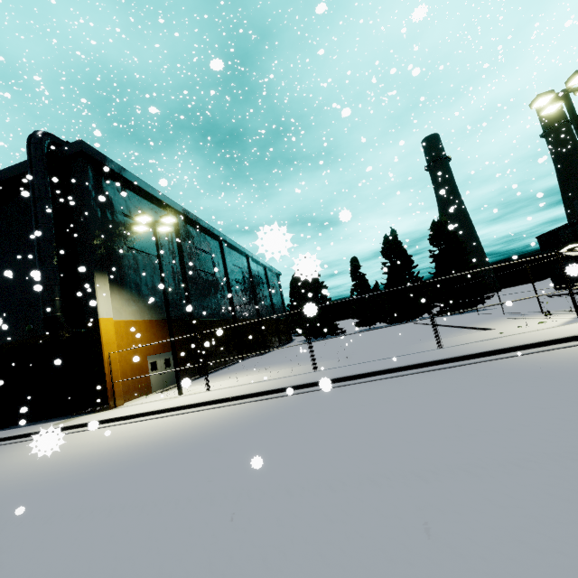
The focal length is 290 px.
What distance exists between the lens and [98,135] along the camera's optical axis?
634 cm

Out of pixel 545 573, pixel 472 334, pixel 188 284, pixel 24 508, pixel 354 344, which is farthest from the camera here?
pixel 188 284

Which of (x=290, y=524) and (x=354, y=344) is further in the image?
(x=354, y=344)

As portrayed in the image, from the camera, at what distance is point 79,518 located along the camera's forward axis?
16.3ft

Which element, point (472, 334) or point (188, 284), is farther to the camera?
point (188, 284)

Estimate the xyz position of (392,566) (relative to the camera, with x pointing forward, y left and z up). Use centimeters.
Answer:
(275, -98, -264)

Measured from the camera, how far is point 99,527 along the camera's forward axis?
452 cm

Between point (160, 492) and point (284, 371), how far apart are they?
35.3 ft

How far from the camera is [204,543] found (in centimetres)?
363

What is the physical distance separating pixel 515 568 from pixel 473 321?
21.3m

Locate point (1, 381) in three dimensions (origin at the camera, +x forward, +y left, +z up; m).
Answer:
(6.57, 6.54, -2.10)

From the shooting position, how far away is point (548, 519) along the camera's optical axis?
2885 mm

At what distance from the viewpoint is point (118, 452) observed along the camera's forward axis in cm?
831

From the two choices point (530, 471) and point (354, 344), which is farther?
point (354, 344)

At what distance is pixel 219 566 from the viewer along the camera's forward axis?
320 cm

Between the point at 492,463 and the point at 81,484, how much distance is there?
26.7 ft

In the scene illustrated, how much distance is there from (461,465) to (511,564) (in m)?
1.69

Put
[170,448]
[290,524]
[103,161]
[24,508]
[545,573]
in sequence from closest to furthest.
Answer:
[545,573] → [290,524] → [24,508] → [170,448] → [103,161]

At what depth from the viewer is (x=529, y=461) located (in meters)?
3.88

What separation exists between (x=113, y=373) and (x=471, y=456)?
56.9 ft

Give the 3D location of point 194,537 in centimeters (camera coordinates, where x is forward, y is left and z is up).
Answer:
(379, 124, -326)

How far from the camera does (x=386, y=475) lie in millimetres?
4270

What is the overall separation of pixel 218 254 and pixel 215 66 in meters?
34.0
